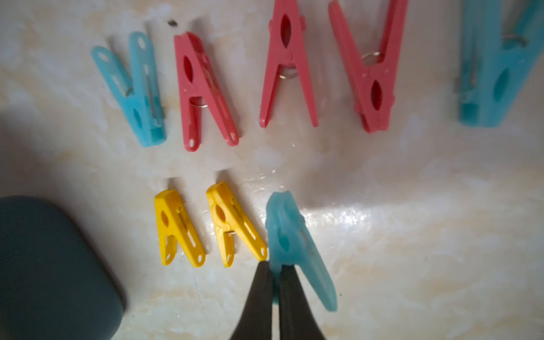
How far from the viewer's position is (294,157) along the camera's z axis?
11.1 cm

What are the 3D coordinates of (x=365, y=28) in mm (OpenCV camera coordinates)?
(43, -60, 88)

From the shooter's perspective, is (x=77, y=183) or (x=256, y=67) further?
(x=77, y=183)

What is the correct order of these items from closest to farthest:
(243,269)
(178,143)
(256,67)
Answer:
(256,67) < (178,143) < (243,269)

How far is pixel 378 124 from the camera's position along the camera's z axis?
0.088 meters

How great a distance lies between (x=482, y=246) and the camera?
0.106 m

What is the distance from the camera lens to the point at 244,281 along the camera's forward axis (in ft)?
0.483

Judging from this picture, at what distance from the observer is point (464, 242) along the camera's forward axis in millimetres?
107

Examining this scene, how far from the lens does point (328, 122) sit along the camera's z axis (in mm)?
102

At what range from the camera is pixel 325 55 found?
0.094 meters

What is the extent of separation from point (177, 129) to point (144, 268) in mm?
124

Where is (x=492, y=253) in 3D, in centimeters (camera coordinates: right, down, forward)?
(12.3, 4.5, 10.6)

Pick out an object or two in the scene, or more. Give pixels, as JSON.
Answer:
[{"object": "light blue plastic peg", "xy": [289, 235]}]

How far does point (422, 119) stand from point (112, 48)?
176mm

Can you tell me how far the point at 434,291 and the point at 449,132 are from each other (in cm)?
9.3

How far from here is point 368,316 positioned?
13.4 cm

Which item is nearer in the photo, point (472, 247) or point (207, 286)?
point (472, 247)

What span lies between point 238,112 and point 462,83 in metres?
0.109
